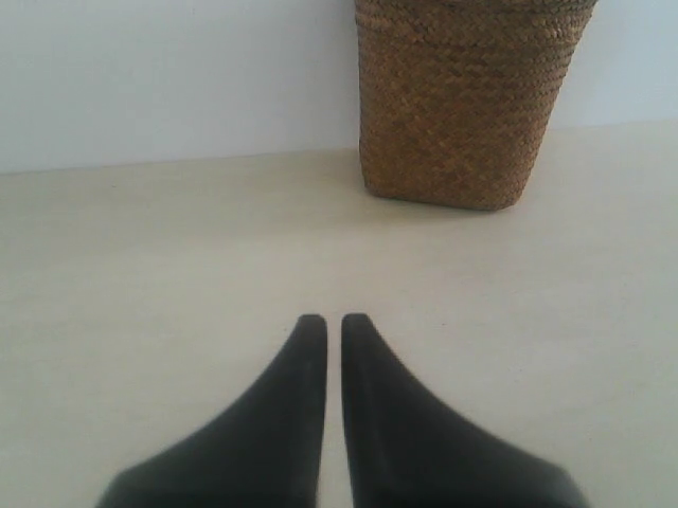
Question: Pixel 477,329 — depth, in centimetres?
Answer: 40.6

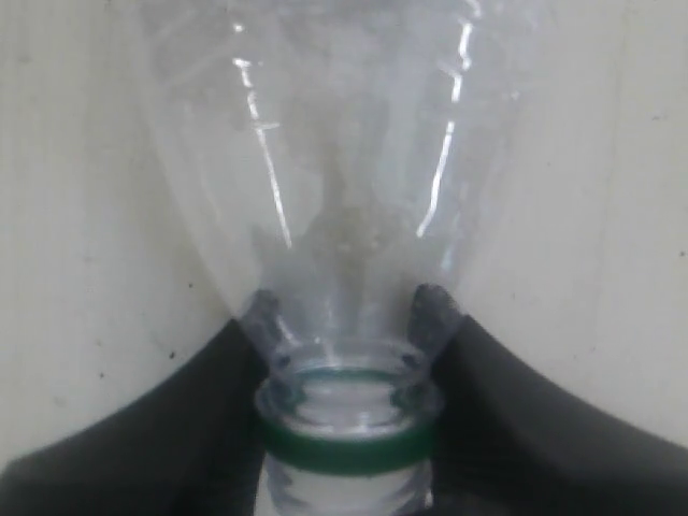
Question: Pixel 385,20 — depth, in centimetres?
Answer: 12.3

